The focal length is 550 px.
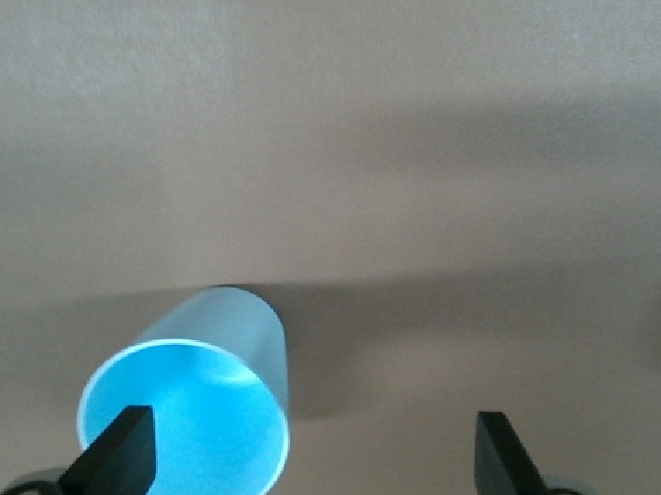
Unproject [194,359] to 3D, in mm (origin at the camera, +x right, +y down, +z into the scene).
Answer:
(-69, 57, 282)

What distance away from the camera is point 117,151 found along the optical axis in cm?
25.5

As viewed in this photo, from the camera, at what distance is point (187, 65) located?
0.24m

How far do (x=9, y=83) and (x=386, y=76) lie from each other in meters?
0.17

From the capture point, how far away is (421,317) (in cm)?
27.9

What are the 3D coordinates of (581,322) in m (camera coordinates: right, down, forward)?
(0.132, 0.039, 0.281)

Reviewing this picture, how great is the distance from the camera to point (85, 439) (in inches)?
7.90

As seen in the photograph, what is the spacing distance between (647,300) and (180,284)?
0.24m

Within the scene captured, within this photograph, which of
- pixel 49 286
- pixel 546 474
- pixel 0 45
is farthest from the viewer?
pixel 546 474

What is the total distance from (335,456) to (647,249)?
19.8 centimetres

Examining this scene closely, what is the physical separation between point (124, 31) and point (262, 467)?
195 millimetres

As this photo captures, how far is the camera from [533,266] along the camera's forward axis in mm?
272

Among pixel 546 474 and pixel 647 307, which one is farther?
pixel 546 474

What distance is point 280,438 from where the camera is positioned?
0.21 meters

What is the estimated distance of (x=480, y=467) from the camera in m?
0.14

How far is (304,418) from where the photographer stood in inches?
11.65

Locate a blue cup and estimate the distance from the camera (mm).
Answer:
[191,405], 266 mm
